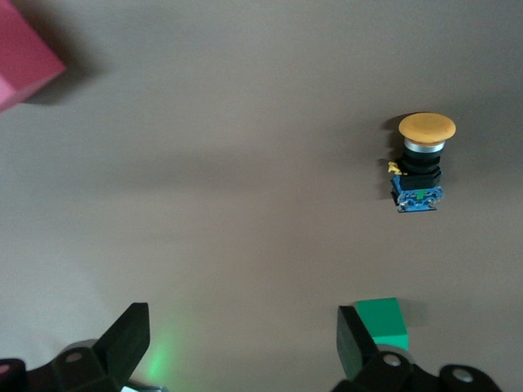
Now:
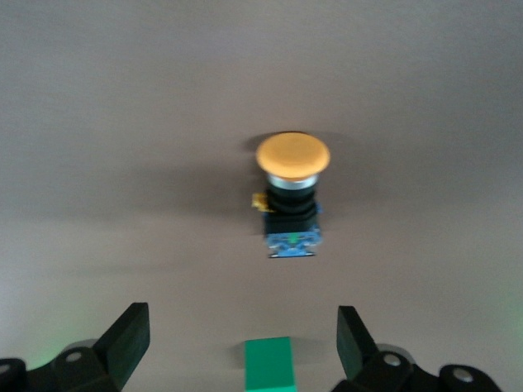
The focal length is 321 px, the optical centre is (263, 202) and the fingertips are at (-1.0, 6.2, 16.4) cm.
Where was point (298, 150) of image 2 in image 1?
[431, 123]
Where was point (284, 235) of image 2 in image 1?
[413, 191]
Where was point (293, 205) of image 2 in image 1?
[424, 166]
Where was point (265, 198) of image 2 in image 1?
[397, 165]
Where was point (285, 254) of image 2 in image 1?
[412, 209]
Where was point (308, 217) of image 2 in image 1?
[435, 176]
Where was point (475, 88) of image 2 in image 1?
out of view
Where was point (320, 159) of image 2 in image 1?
[451, 128]
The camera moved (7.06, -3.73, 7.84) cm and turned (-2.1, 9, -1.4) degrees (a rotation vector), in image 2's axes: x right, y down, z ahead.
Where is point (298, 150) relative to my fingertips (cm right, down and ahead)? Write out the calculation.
Match in image 1: (431, 123)
Lens distortion: small
With the camera's turn undone = (431, 123) rotated by (2.1, -9, 1.4) degrees = (374, 119)
Disparity in x = 374 − 298 = 76 px
Pixels from centre = 374 − 263 = 111 px
Depth = (focal length × move right − pixels from centre × move ahead) / disparity = (321 × 7.06 − 111 × 7.84) / 76 = (2266.26 − 870.24) / 76 = 1396.02 / 76 = 18.4 cm
Right of the camera = (x − centre x) × depth / focal length = (298 − 263) × 18.4 / 321 = 2.0 cm
Down from the camera = (y − centre y) × depth / focal length = (150 − 202) × 18.4 / 321 = -3.0 cm
From the fingertips = (right, down, depth) − fingertips = (2.0, -3.0, 18.4) − (-1.0, 6.2, 16.4) = (3.0, -9.2, 2.0) cm
Is that point where the fingertips would close? no
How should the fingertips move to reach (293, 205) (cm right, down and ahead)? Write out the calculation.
Match in image 1: (424, 166)
Lens distortion: small
With the camera's turn undone = (424, 166) rotated by (2.1, -9, 1.4) degrees = (366, 160)
Disparity in x = 366 − 293 = 73 px
Pixels from centre = 366 − 263 = 103 px
Depth = (focal length × move right − pixels from centre × move ahead) / disparity = (321 × 7.06 − 103 × 7.84) / 73 = (2266.26 − 807.52) / 73 = 1458.74 / 73 = 20.0 cm
Right of the camera = (x − centre x) × depth / focal length = (293 − 263) × 20.0 / 321 = 1.9 cm
Down from the camera = (y − centre y) × depth / focal length = (205 − 202) × 20.0 / 321 = 0.2 cm
From the fingertips = (right, down, depth) − fingertips = (1.9, 0.2, 20.0) − (-1.0, 6.2, 16.4) = (2.9, -6.0, 3.6) cm
Is that point where the fingertips would close? no
